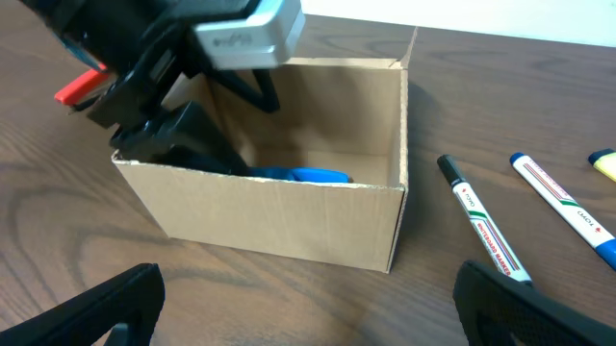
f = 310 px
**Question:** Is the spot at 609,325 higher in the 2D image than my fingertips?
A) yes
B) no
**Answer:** B

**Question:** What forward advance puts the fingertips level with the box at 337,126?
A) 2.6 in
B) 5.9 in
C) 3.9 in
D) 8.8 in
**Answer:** D

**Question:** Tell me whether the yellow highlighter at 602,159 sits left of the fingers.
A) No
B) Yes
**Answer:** A

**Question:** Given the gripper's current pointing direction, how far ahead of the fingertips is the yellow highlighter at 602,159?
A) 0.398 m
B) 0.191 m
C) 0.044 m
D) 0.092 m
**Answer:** B

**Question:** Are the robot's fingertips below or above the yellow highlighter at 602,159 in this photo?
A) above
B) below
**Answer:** B

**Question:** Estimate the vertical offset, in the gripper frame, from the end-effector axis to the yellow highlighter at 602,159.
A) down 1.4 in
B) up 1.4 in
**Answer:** A

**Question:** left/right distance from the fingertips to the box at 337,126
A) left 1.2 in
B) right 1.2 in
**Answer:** B

